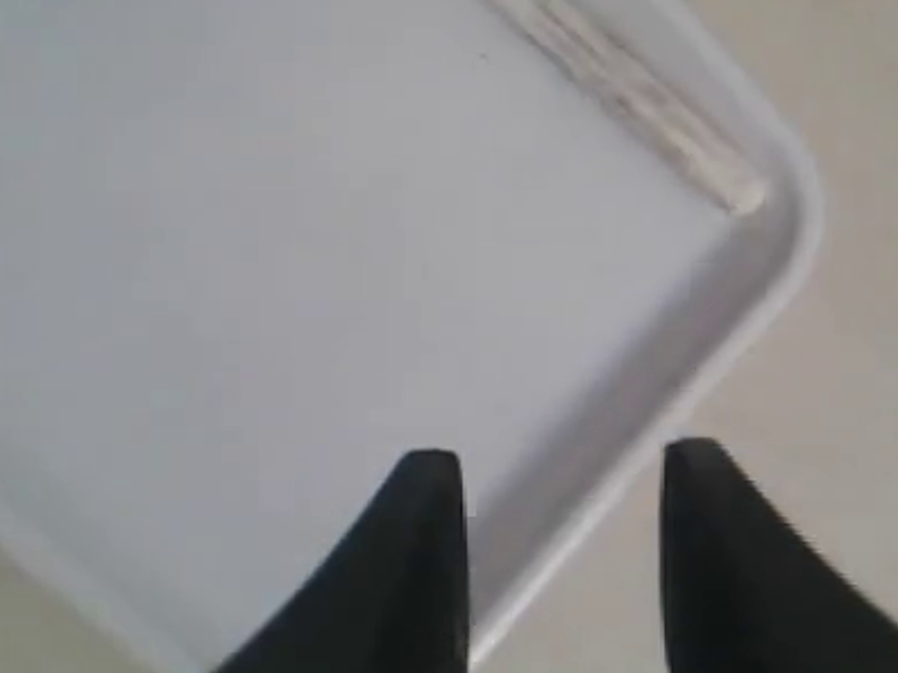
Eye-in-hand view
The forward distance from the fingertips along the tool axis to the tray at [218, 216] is 14.8 centimeters.
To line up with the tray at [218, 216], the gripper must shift left.
